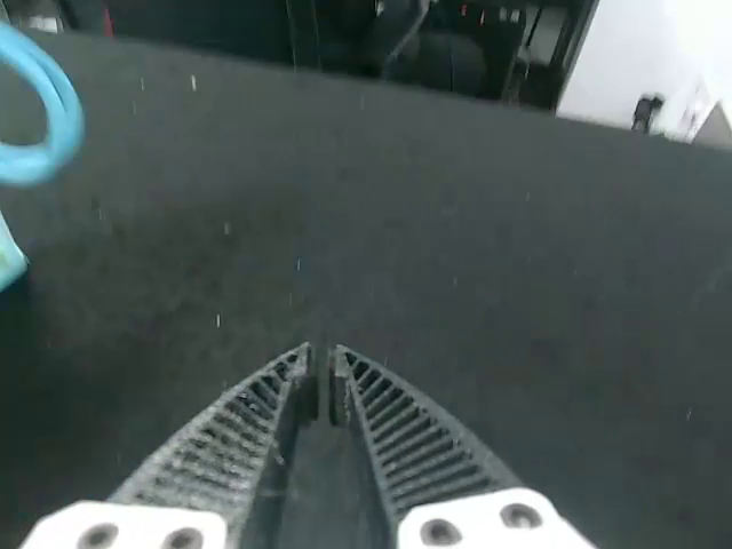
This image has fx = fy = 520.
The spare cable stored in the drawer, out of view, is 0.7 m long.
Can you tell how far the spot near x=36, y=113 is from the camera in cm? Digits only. 35.7
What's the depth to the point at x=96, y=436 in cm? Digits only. 21.5
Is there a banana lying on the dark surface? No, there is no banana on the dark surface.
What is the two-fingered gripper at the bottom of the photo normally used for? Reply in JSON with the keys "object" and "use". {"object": "two-fingered gripper", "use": "grasping and moving objects"}
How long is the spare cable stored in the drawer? 0.7 m
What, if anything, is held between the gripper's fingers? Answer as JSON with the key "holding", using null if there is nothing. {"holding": null}
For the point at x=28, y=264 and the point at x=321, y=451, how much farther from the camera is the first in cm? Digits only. 5.8
